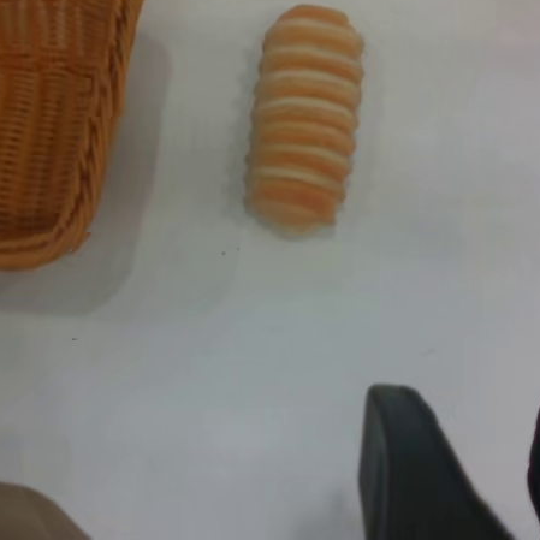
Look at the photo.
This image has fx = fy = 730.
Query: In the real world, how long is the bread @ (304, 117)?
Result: ~0.144 meters
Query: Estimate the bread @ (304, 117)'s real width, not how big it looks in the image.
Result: ~0.063 meters
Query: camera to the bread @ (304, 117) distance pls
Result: ~0.424 meters
